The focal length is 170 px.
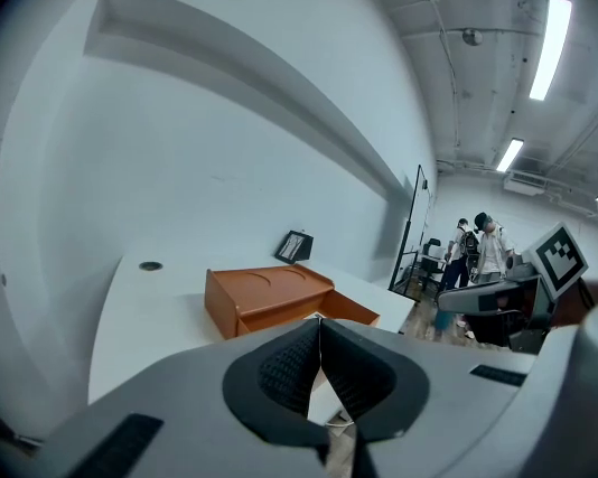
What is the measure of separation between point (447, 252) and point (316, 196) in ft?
11.59

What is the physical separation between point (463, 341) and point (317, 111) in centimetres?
281.0

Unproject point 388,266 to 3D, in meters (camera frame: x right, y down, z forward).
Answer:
(1.344, 0.430, 2.328)

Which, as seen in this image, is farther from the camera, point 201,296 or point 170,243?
point 170,243

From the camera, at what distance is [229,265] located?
0.59m

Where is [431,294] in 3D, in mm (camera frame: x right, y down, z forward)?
(2934, 1271, 2998)

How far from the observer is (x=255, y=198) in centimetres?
69.4

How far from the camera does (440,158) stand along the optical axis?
10.716 feet

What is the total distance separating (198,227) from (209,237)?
0.186ft

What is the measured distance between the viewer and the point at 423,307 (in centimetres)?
234.0

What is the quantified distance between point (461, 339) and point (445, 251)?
2330 mm

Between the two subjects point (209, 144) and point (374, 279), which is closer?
point (209, 144)

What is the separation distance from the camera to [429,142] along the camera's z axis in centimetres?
239.3

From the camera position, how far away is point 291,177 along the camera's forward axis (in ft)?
2.58

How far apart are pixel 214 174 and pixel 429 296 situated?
162.91 inches

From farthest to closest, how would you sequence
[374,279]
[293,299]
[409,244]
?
1. [374,279]
2. [409,244]
3. [293,299]

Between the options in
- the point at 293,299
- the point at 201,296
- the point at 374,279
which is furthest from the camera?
the point at 374,279

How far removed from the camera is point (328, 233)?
3.596ft

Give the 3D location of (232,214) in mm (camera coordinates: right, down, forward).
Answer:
(-261, -96, 644)

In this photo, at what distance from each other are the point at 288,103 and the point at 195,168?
49.9cm

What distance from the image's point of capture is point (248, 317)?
24.7 centimetres

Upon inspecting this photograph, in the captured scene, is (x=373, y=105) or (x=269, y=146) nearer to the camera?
(x=269, y=146)

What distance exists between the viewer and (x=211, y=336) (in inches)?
9.98
